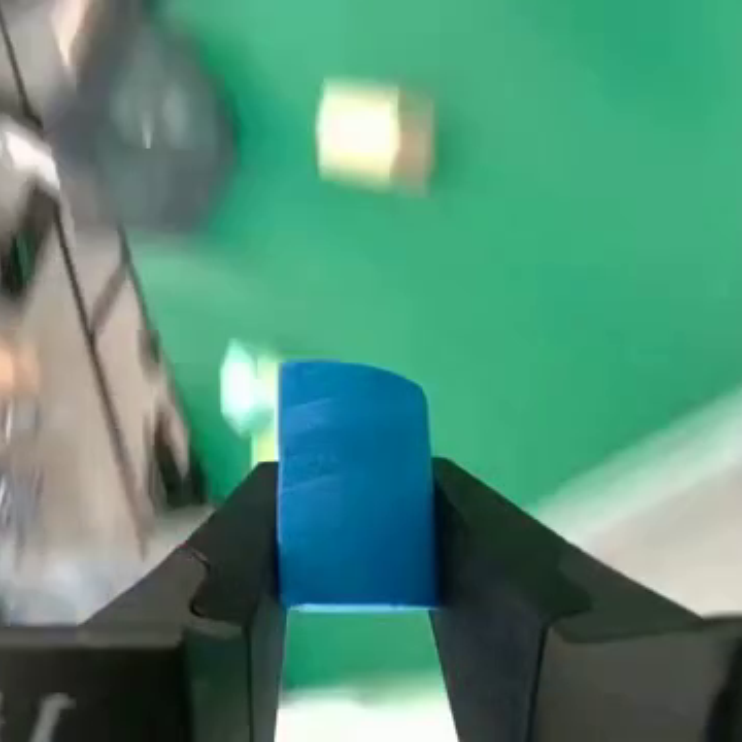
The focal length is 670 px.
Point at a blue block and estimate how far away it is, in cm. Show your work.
Position in the image: (351, 485)
Edges: (357, 363), (357, 609)
Span in the image = 609 − 363 = 246 px
True span ≈ 3.1 cm
Depth = focal length × true span ÷ span in the image = 670 × 3.1 ÷ 246 = 8.4 cm
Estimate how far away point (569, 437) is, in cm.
29.5
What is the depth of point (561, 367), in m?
0.299
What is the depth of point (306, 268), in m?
0.437
